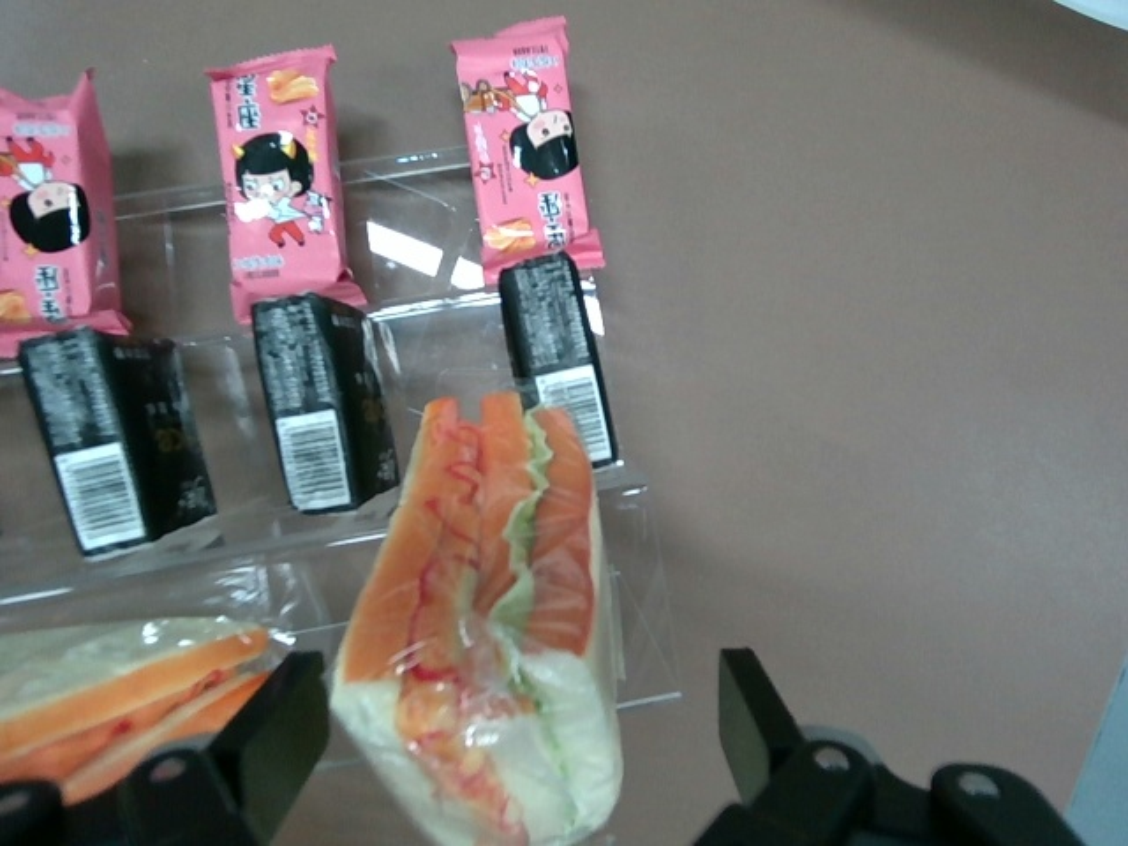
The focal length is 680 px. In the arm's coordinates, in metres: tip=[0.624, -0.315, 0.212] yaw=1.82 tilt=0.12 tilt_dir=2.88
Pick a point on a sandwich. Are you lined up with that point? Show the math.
Sandwich: pixel (496, 617)
Spot straight below the gripper: (529, 657)
Offset right in the image ~ -0.005 m
Offset up in the image ~ 0.018 m
Image right, in the arm's axes = (cos(yaw), sin(yaw)) = (cos(1.82), sin(1.82)) = (-0.247, 0.969)
Image up, in the arm's axes = (-sin(yaw), cos(yaw)) = (-0.969, -0.247)
Move = offset right * image right + offset up * image up = -0.005 * (-0.247, 0.969) + 0.018 * (-0.969, -0.247) = (-0.016, -0.009) m
Goal = tip + move = (0.624, -0.315) + (-0.016, -0.009) = (0.608, -0.324) m
Distance to move = sqrt((-0.016)**2 + (-0.009)**2) = 0.018 m
Lined up (within 0.02 m)? 0.018 < 0.02, so yes
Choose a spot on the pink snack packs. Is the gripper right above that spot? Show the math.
Pink snack packs: pixel (279, 168)
Spot straight below the gripper: (529, 657)
Offset right in the image ~ -0.106 m
Offset up in the image ~ 0.164 m
Image right, in the arm's axes = (cos(yaw), sin(yaw)) = (cos(1.82), sin(1.82)) = (-0.247, 0.969)
Image up, in the arm's axes = (-sin(yaw), cos(yaw)) = (-0.969, -0.247)
Move = offset right * image right + offset up * image up = -0.106 * (-0.247, 0.969) + 0.164 * (-0.969, -0.247) = (-0.133, -0.143) m
Goal = tip + move = (0.624, -0.315) + (-0.133, -0.143) = (0.491, -0.458) m
Distance to move = sqrt((-0.133)**2 + (-0.143)**2) = 0.195 m
Lined up (within 0.02 m)? 0.195 >= 0.02, so no
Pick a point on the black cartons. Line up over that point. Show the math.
Black cartons: pixel (321, 425)
Spot straight below the gripper: (529, 657)
Offset right in the image ~ -0.067 m
Offset up in the image ~ 0.052 m
Image right, in the arm's axes = (cos(yaw), sin(yaw)) = (cos(1.82), sin(1.82)) = (-0.247, 0.969)
Image up, in the arm's axes = (-sin(yaw), cos(yaw)) = (-0.969, -0.247)
Move = offset right * image right + offset up * image up = -0.067 * (-0.247, 0.969) + 0.052 * (-0.969, -0.247) = (-0.034, -0.078) m
Goal = tip + move = (0.624, -0.315) + (-0.034, -0.078) = (0.590, -0.393) m
Distance to move = sqrt((-0.034)**2 + (-0.078)**2) = 0.085 m
Lined up to begin with (within 0.02 m)? 0.085 >= 0.02, so no
